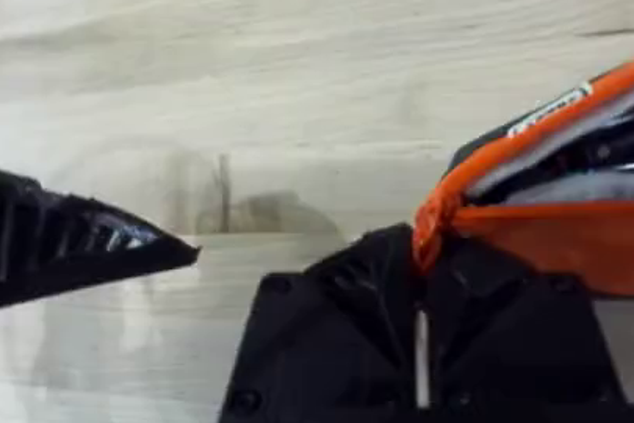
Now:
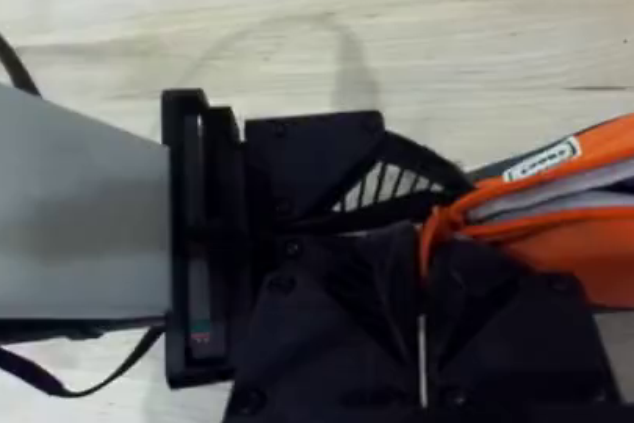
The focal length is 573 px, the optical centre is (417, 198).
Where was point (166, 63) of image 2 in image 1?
[130, 47]
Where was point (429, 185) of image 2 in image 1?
moved
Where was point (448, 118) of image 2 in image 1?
[445, 82]
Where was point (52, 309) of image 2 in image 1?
moved
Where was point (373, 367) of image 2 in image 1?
on the gripper
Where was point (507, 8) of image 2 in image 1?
out of view
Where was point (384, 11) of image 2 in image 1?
out of view
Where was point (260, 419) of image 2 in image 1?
on the gripper
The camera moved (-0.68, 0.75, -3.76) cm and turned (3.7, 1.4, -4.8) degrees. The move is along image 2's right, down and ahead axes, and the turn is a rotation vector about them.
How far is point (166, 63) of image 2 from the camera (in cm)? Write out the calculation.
Match in image 1: (130, 47)
Lens distortion: small
Corrected for the turn = (130, 47) rotated by (-3.7, -1.4, 4.8) degrees = (129, 61)
Parallax in x = 129 − 166 = -37 px
Pixels from centre = 129 − 417 = -288 px
Depth = (focal length × move right − pixels from centre × move ahead) / parallax = (573 × (-0.68) − (-288) × (-3.76)) / (-37) = (-389.64 − 1082.88) / (-37) = -1472.52 / (-37) = 39.8 cm
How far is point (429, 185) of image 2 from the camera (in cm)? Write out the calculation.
Match in image 1: it moved, so can't triangulate
Depth by eye ≈ 23.3 cm
